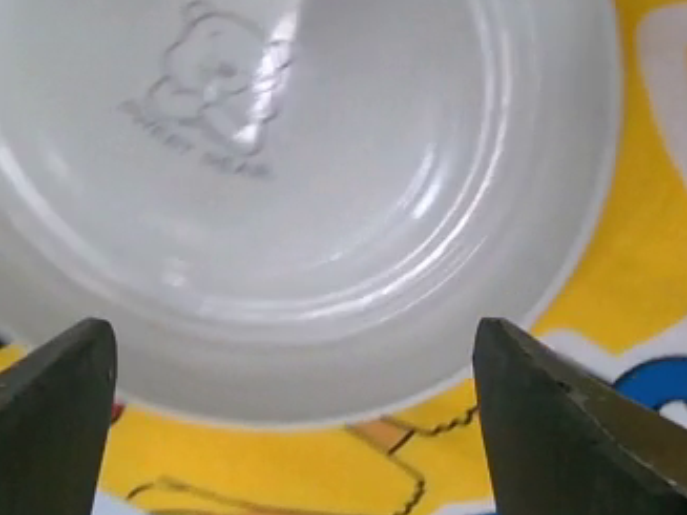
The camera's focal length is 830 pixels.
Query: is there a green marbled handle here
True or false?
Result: false
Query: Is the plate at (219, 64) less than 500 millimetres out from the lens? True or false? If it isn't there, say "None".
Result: true
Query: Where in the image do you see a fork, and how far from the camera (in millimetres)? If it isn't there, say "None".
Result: None
